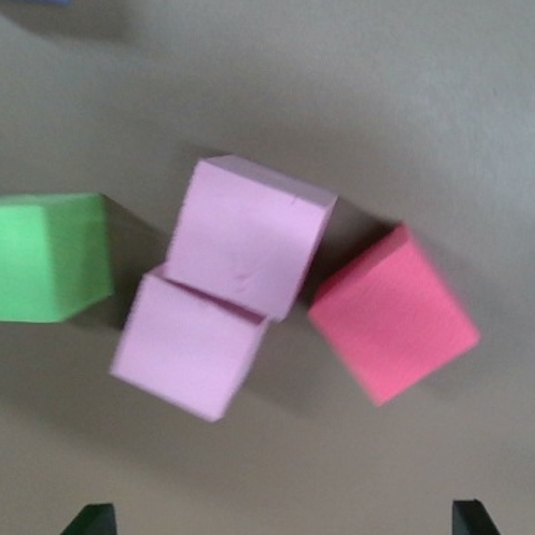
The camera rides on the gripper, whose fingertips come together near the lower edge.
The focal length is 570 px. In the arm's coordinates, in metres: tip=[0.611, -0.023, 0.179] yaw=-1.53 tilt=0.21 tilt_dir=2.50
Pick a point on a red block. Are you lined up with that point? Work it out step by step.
Red block: pixel (391, 314)
Spot straight below the gripper: (333, 352)
Gap right in the picture ≈ 0.028 m
Gap up in the picture ≈ 0.021 m
Picture right, in the arm's axes = (cos(yaw), sin(yaw)) = (cos(-1.53), sin(-1.53)) = (0.041, -0.999)
Picture up, in the arm's axes = (-sin(yaw), cos(yaw)) = (0.999, 0.041)
Move = gap right · picture right + gap up · picture up = 0.028 · (0.041, -0.999) + 0.021 · (0.999, 0.041) = (0.022, -0.027) m
Goal = tip + move = (0.611, -0.023) + (0.022, -0.027) = (0.633, -0.050) m
Distance to move = √(0.022² + (-0.027)²) = 0.035 m
Lined up (within 0.02 m)? 0.035 ≥ 0.02, so no
